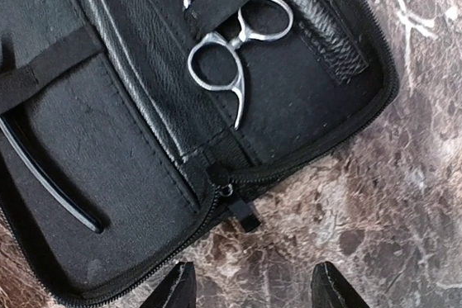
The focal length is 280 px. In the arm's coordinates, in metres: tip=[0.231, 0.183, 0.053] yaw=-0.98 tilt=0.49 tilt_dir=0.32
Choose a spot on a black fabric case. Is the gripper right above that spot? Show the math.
Black fabric case: at (124, 131)
Where the gripper would land: (242, 237)
Offset right in the image ~ -0.054 m
Offset up in the image ~ 0.053 m
Image right, in the arm's axes = (cos(yaw), sin(yaw)) = (cos(-0.98), sin(-0.98)) = (0.557, -0.830)
Image up, in the arm's axes = (-sin(yaw), cos(yaw)) = (0.830, 0.557)
Move = offset right * image right + offset up * image up = -0.054 * (0.557, -0.830) + 0.053 * (0.830, 0.557) = (0.014, 0.074) m
New position = tip + move = (0.231, 0.183) + (0.014, 0.074) = (0.245, 0.257) m
Distance to move = sqrt(0.014**2 + 0.074**2) = 0.075 m
Lined up (within 0.02 m)? 0.075 >= 0.02, so no
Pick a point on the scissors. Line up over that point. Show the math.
Scissors: at (247, 35)
Where the gripper would land: (242, 237)
Offset right in the image ~ 0.001 m
Offset up in the image ~ 0.097 m
Image right, in the arm's axes = (cos(yaw), sin(yaw)) = (cos(-0.98), sin(-0.98)) = (0.557, -0.830)
Image up, in the arm's axes = (-sin(yaw), cos(yaw)) = (0.830, 0.557)
Move = offset right * image right + offset up * image up = 0.001 * (0.557, -0.830) + 0.097 * (0.830, 0.557) = (0.081, 0.053) m
New position = tip + move = (0.231, 0.183) + (0.081, 0.053) = (0.312, 0.236) m
Distance to move = sqrt(0.081**2 + 0.053**2) = 0.097 m
Already lined up (within 0.02 m)? 0.097 >= 0.02, so no
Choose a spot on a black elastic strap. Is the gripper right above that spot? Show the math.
Black elastic strap: at (17, 84)
Where the gripper would land: (242, 237)
Offset right in the image ~ -0.112 m
Offset up in the image ~ 0.076 m
Image right, in the arm's axes = (cos(yaw), sin(yaw)) = (cos(-0.98), sin(-0.98)) = (0.557, -0.830)
Image up, in the arm's axes = (-sin(yaw), cos(yaw)) = (0.830, 0.557)
Move = offset right * image right + offset up * image up = -0.112 * (0.557, -0.830) + 0.076 * (0.830, 0.557) = (0.001, 0.135) m
New position = tip + move = (0.231, 0.183) + (0.001, 0.135) = (0.232, 0.318) m
Distance to move = sqrt(0.001**2 + 0.135**2) = 0.135 m
Lined up (within 0.02 m)? 0.135 >= 0.02, so no
